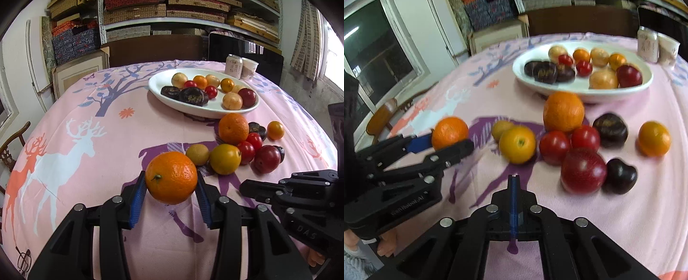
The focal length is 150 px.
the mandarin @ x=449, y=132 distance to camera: 0.13 meters.
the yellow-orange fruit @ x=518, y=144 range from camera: 0.13 meters.
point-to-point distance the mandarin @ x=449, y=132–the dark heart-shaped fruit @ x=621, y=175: 0.16 meters.
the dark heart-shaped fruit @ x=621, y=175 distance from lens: 0.09 meters.
